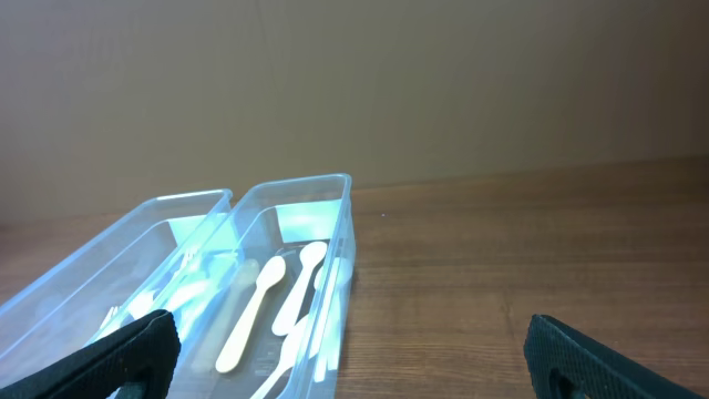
estimated 3D distance, pixel (490,182) to pixel (315,180):
0.300 meters
camera-nearest of pixel (499,367) and pixel (59,128):
pixel (499,367)
pixel (593,78) camera range:
0.519 meters
real distance pixel (499,367) to pixel (593,78):
0.455 meters
